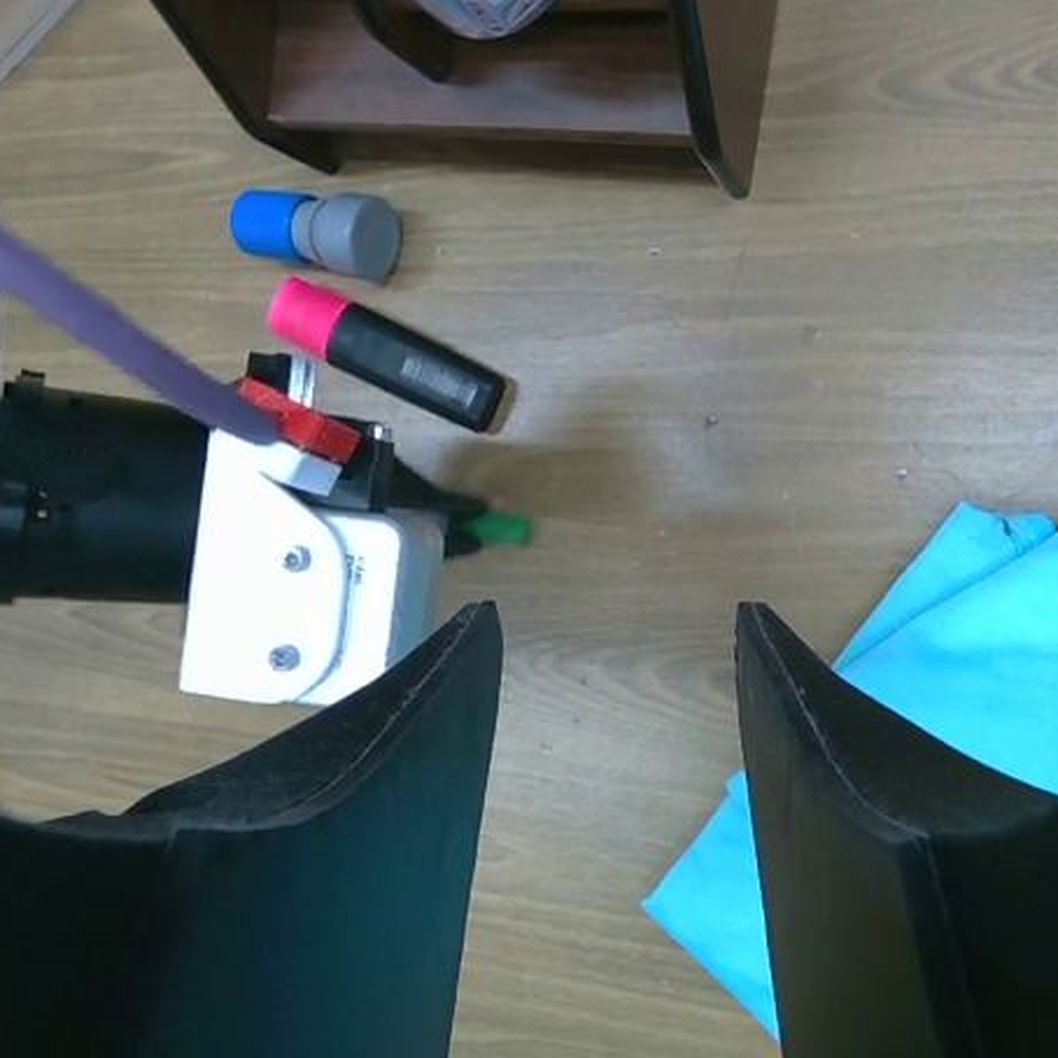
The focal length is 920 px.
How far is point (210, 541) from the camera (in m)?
0.182
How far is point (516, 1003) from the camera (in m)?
0.357
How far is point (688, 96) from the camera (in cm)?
27.2
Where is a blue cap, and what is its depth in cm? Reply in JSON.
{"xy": [259, 213], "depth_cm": 36.4}
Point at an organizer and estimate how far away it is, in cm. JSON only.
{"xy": [649, 61], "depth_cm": 29.7}
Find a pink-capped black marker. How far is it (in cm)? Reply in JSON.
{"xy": [322, 322], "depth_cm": 36.5}
